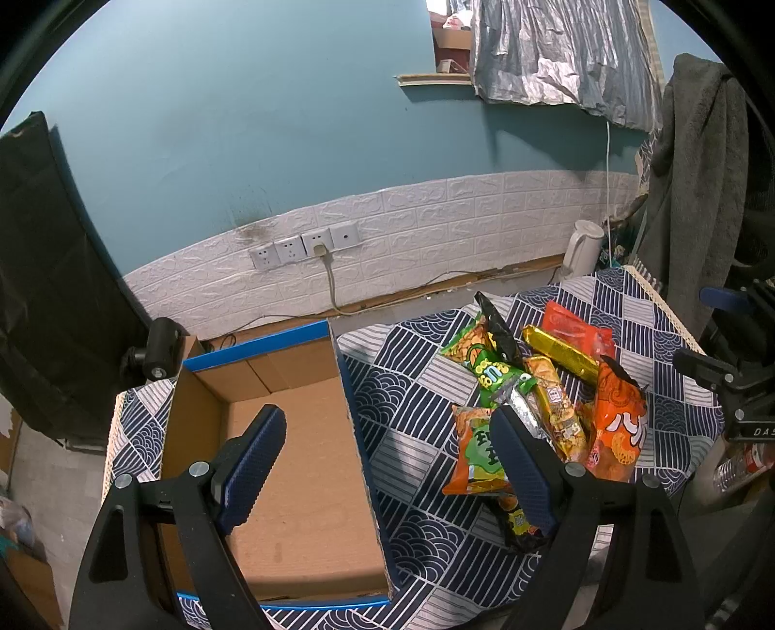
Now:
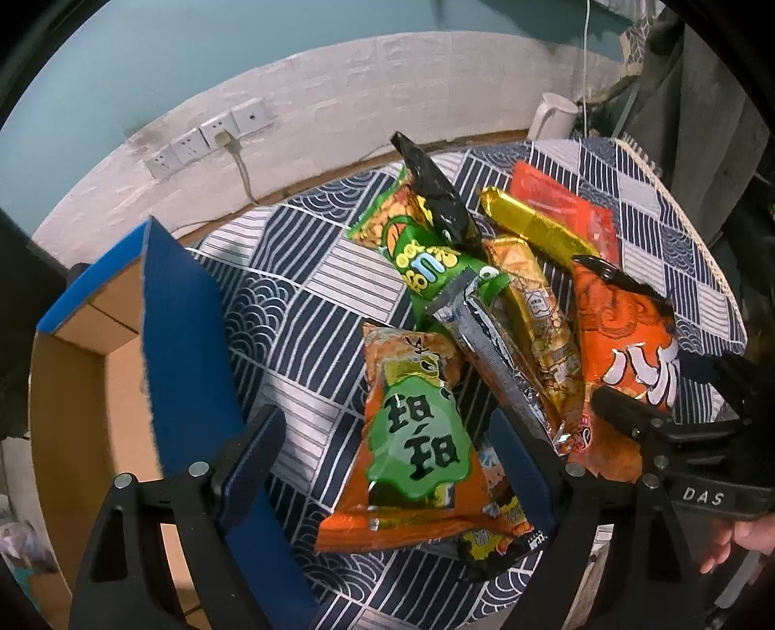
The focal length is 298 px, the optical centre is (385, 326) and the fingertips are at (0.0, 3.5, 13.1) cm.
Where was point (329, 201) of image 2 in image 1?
[429, 328]
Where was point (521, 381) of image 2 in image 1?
[544, 435]
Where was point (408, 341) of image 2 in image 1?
[482, 411]
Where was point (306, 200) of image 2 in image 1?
[414, 325]
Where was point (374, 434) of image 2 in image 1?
[468, 450]
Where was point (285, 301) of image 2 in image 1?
[404, 388]
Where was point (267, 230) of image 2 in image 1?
[388, 342]
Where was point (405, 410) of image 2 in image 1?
[485, 436]
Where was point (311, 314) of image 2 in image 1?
[421, 397]
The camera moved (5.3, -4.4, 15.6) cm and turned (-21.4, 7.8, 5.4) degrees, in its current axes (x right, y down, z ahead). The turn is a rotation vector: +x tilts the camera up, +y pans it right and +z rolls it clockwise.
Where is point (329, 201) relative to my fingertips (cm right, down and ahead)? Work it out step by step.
Match in image 1: (429, 328)
Lens distortion: too large to triangulate
Depth ≈ 26.7 cm
Right of the camera ≈ -5.4 cm
Down from the camera ≈ -12.1 cm
From the fingertips = (right, down, depth) − fingertips = (-5.4, -12.1, 26.7) − (0.0, 3.5, 13.1) = (-5.4, -15.6, 13.6) cm
Would closing now pinch that exact spot? no
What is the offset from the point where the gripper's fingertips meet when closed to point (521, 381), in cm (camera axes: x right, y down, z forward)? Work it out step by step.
Match in image 1: (544, 435)
Lens distortion: too large to triangulate
Depth ≈ 17.0 cm
Right of the camera ≈ 8.5 cm
Down from the camera ≈ 3.4 cm
From the fingertips = (right, down, depth) − fingertips = (8.5, 3.4, 17.0) − (0.0, 3.5, 13.1) = (8.5, -0.1, 3.9) cm
Would closing now pinch that exact spot? no
